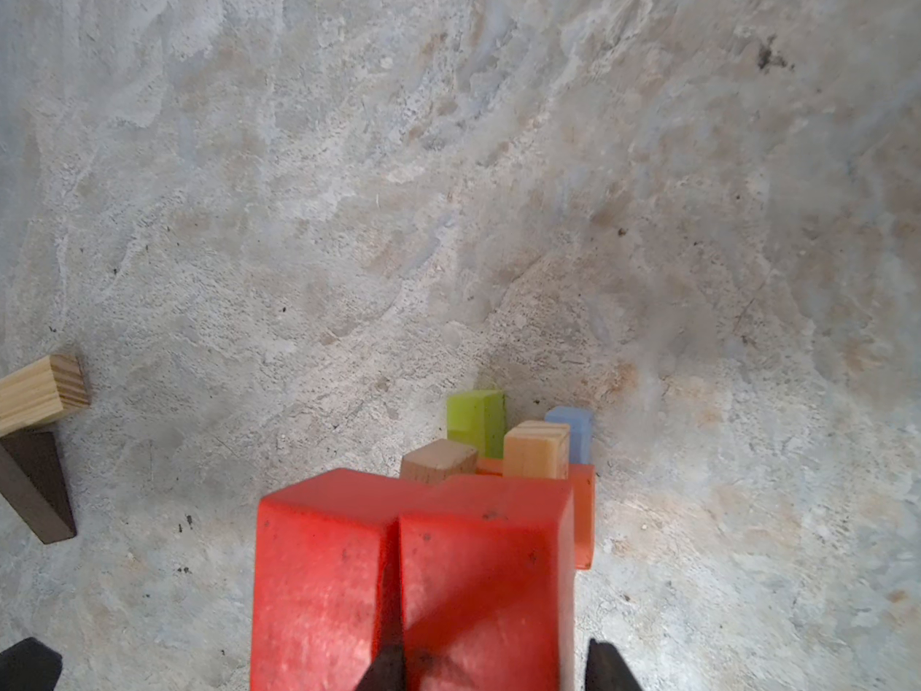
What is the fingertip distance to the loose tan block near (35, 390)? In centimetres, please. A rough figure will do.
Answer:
31
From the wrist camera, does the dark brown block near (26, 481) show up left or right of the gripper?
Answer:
left
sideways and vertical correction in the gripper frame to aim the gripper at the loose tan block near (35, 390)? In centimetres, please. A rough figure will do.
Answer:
left by 25, down by 3
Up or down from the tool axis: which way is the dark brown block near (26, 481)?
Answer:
down
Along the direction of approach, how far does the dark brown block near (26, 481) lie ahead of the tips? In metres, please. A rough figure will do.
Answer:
0.17
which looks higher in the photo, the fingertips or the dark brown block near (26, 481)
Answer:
the dark brown block near (26, 481)
